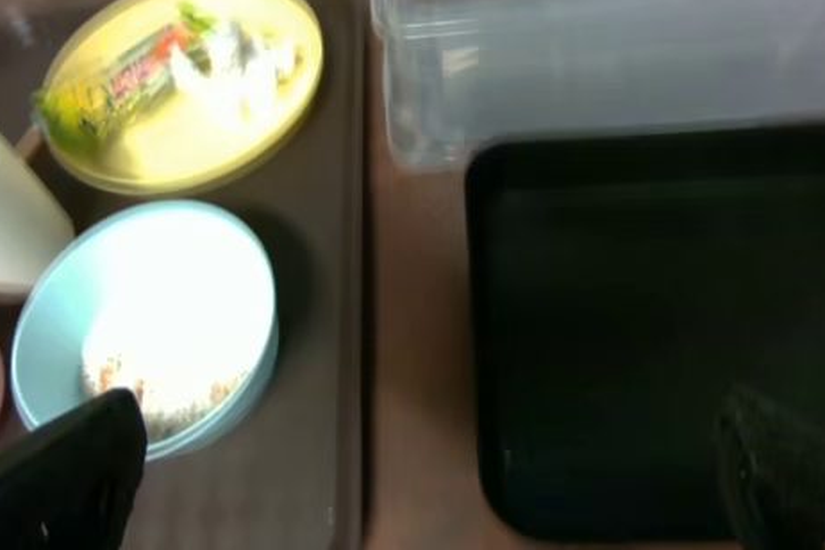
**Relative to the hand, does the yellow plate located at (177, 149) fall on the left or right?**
Looks like left.

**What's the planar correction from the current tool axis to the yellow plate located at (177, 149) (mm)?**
In the gripper's own frame, pointing the fingers straight at the yellow plate located at (177, 149) calls for a shift of 151 mm left and 35 mm down.

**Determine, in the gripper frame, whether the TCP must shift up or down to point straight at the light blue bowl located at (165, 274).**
In the gripper's own frame, pointing straight at the light blue bowl located at (165, 274) requires the gripper to move down.

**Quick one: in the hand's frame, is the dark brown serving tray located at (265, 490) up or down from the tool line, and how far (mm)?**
The up/down offset of the dark brown serving tray located at (265, 490) from the tool axis, in the gripper frame, is 147 mm down.

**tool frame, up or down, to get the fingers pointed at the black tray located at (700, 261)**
For pointing at the black tray located at (700, 261), the required vertical shift in the end effector's frame is down.

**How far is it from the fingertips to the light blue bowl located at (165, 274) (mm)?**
The fingertips are 256 mm from the light blue bowl located at (165, 274).

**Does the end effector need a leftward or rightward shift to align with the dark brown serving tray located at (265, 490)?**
From what I can see, left.

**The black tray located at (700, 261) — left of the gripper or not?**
Nope

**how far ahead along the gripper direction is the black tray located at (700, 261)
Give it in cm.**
Something like 19.1 cm.

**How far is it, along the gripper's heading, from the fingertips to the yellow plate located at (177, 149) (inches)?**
The yellow plate located at (177, 149): 10.9 in.

